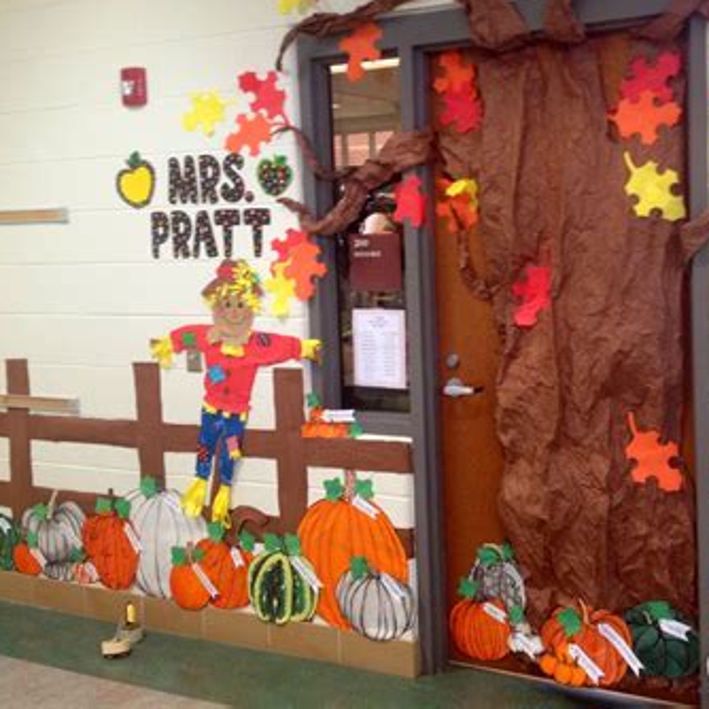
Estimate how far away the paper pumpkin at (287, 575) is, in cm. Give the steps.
Opposite edges: (285, 535), (284, 624)
Real size ≈ 30.9 cm
Size in the image = sqrt((285 - 284)^2 + (624 - 535)^2) = 89 px
Focal length ≈ 1020 px
Depth = focal length * real size / size in the image = 1020 * 30.9 / 89 = 354.1 cm
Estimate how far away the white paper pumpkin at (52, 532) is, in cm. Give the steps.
Opposite edges: (52, 492), (52, 564)
Real size ≈ 28.8 cm
Size in the image = 564 - 492 = 72 px
Depth = focal length * real size / size in the image = 1020 * 28.8 / 72 = 408.0 cm
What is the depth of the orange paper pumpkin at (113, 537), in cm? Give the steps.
Opposite edges: (101, 496), (120, 589)
Real size ≈ 36.3 cm
Size in the image = sqrt((120 - 101)^2 + (589 - 496)^2) = 95 px
Depth = focal length * real size / size in the image = 1020 * 36.3 / 95 = 389.7 cm
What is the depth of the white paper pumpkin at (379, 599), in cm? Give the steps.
Opposite edges: (338, 583), (411, 628)
Real size ≈ 28.4 cm
Size in the image = sqrt((411 - 338)^2 + (628 - 583)^2) = 86 px
Depth = focal length * real size / size in the image = 1020 * 28.4 / 86 = 336.8 cm
